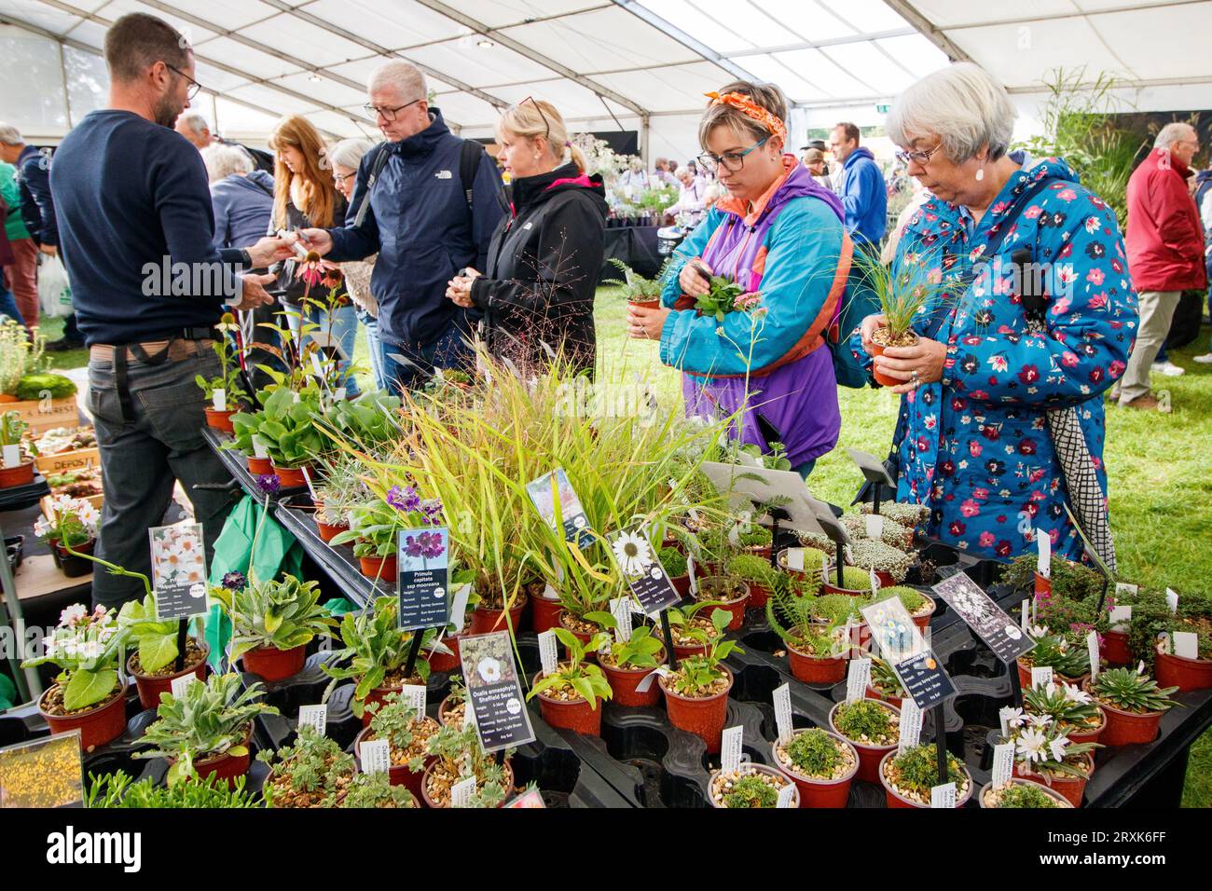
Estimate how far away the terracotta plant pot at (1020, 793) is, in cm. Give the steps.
Edges: (979, 803), (1072, 804)
True size ≈ 14.6 cm
Size in pixels = √((1072 − 979)² + (804 − 803)²) = 93 px
Focal length ≈ 770 px
Distance = focal length × true size ÷ size in pixels = 770 × 14.6 ÷ 93 = 120.9 cm
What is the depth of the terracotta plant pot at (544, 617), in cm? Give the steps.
Edges: (538, 596), (538, 633)
True size ≈ 8.2 cm
Size in pixels = 633 − 596 = 37 px
Distance = focal length × true size ÷ size in pixels = 770 × 8.2 ÷ 37 = 170.6 cm
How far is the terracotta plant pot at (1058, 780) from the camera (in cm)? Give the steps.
Edges: (1015, 775), (1092, 766)
True size ≈ 12.4 cm
Size in pixels = √((1092 − 1015)² + (775 − 766)²) = 78 px
Distance = focal length × true size ÷ size in pixels = 770 × 12.4 ÷ 78 = 122.4 cm
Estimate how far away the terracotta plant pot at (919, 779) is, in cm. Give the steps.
Edges: (879, 778), (970, 776)
True size ≈ 14.4 cm
Size in pixels = √((970 − 879)² + (778 − 776)²) = 91 px
Distance = focal length × true size ÷ size in pixels = 770 × 14.4 ÷ 91 = 121.8 cm
